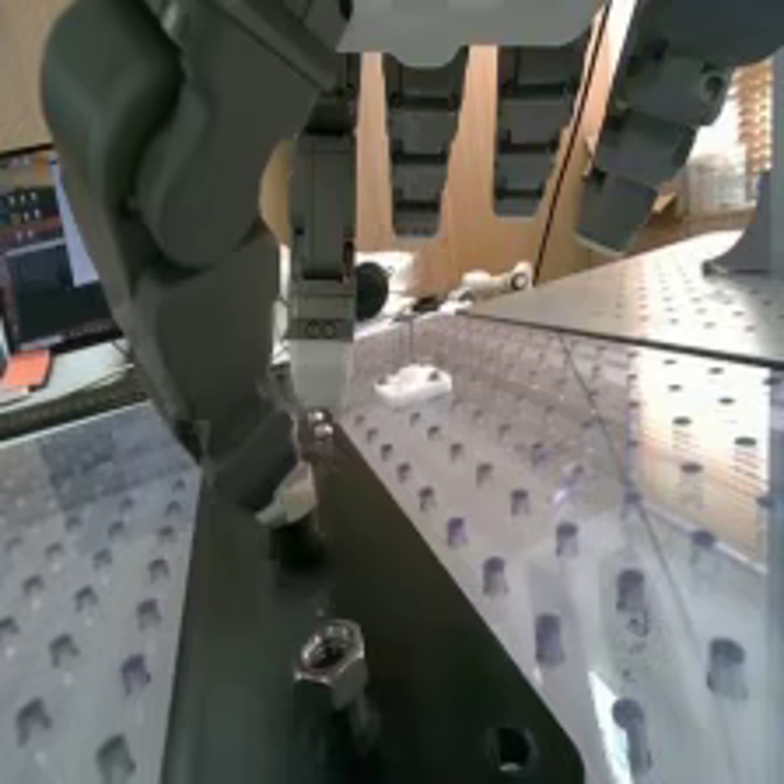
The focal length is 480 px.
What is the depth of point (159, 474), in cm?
26.7
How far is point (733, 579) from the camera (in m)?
0.112
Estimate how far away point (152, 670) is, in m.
0.129
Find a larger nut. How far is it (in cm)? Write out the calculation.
Location: (334, 666)
Edge pixels: (308, 641), (365, 681)
Size in the image = √((365 − 308)² + (681 − 641)²) = 70 px
Real size ≈ 1.2 cm
Depth = focal length × real size ÷ size in the image = 480 × 1.2 ÷ 70 = 8.2 cm
